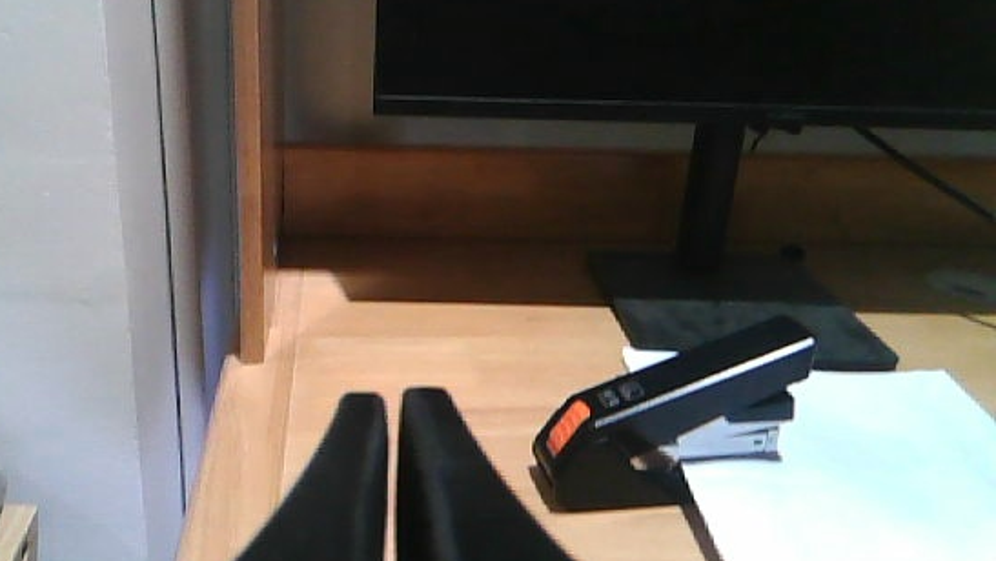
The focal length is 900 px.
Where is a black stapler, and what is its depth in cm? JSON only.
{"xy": [614, 447], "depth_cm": 44.8}
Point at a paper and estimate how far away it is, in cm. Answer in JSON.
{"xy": [856, 543], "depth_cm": 42.7}
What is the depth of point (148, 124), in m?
0.576
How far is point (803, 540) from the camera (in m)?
0.427
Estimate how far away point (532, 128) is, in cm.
76.5
